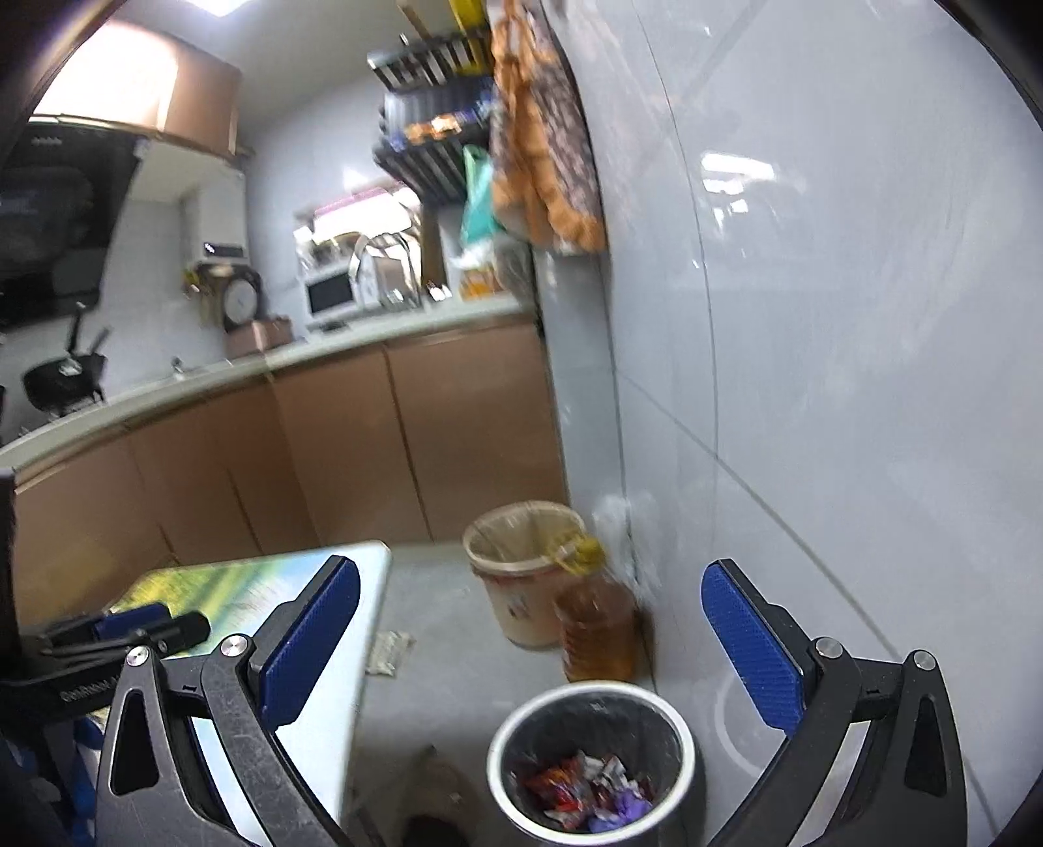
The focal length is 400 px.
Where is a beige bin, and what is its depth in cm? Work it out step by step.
Location: (525, 567)
Edges: (471, 563), (574, 580)
Span in pixels = √((574 − 471)² + (580 − 563)²) = 104 px
Real span ≈ 21.5 cm
Distance = focal length × real span ÷ span in pixels = 400 × 21.5 ÷ 104 = 82.7 cm
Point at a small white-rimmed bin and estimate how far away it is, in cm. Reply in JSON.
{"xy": [590, 763], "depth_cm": 46.5}
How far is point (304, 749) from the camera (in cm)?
22.3
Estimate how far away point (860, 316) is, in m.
0.12
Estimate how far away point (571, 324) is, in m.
0.87
